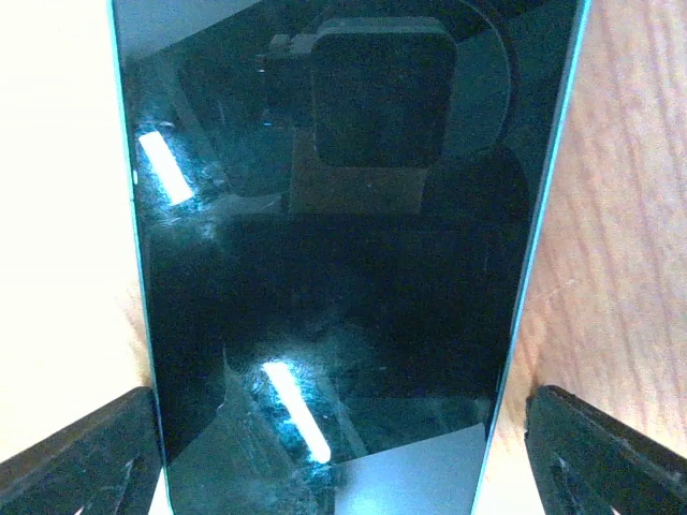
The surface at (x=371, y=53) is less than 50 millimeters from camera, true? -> no
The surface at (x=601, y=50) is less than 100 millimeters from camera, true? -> yes
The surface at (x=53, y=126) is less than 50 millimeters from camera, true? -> no
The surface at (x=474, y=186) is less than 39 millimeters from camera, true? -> no
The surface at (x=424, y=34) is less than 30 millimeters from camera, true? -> no
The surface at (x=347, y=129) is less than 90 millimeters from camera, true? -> yes
